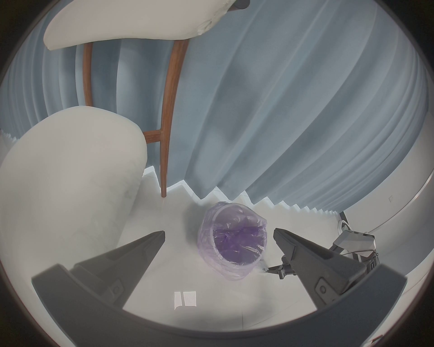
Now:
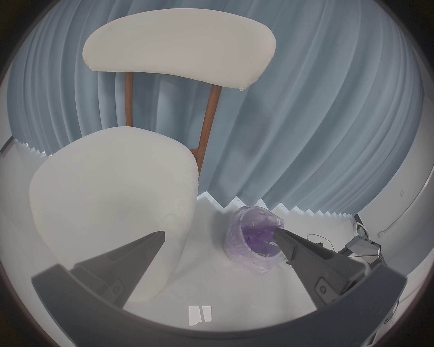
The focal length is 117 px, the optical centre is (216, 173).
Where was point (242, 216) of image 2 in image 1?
[215, 216]
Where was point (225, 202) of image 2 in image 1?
[202, 193]
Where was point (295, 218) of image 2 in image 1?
[279, 213]
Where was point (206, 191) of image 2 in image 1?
[182, 179]
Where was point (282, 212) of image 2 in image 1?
[267, 206]
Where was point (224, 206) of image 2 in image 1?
[201, 197]
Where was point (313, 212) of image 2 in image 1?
[300, 207]
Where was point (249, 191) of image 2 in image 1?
[231, 181]
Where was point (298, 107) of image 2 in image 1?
[296, 86]
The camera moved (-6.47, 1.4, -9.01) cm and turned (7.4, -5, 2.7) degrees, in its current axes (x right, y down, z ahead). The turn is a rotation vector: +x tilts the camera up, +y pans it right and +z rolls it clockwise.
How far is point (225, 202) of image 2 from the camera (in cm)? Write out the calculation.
Match in image 1: (202, 193)
Lens distortion: small
With the camera's turn undone = (202, 193) rotated by (-7.4, 5, -2.7) degrees = (213, 209)
Disparity in x = 213 - 225 = -12 px
Pixels from centre = 213 - 216 = -3 px
Depth = (focal length * move right - pixels from centre * move ahead) / disparity = (117 * (-6.47) - (-3) * (-9.01)) / (-12) = (-756.99 - 27.03) / (-12) = -784.02 / (-12) = 65.3 cm
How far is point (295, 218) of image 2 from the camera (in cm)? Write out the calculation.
Match in image 1: (279, 213)
Lens distortion: too large to triangulate
Depth ~ 82.8 cm
